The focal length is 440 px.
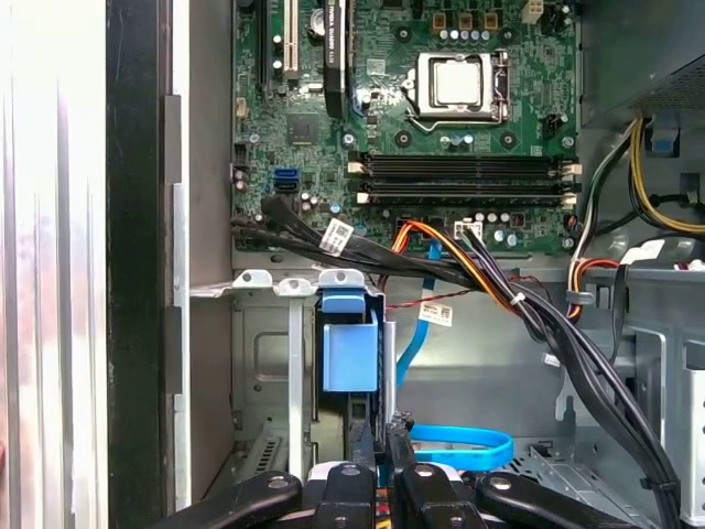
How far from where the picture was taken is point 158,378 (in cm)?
15.2

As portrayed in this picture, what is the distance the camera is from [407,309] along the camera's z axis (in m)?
0.33

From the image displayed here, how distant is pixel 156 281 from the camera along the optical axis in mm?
150

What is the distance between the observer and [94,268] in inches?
12.70

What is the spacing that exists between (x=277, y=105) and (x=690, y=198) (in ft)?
1.01

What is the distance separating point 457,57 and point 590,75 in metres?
0.10

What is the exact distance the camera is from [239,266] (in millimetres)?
314

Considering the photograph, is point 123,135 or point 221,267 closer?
point 123,135

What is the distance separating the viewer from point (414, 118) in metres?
0.31

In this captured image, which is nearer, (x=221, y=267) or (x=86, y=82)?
(x=221, y=267)

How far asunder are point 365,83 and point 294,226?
129 mm

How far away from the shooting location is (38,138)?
32.0 cm

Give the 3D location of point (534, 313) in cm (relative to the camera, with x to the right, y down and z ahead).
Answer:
(10.7, 2.5, 25.4)

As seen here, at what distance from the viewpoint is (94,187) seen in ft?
1.05

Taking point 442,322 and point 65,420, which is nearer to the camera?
point 442,322

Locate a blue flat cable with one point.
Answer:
[492,453]

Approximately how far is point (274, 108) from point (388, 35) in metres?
0.10

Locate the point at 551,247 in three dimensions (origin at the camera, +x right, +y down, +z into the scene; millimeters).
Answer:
(144, -17, 313)
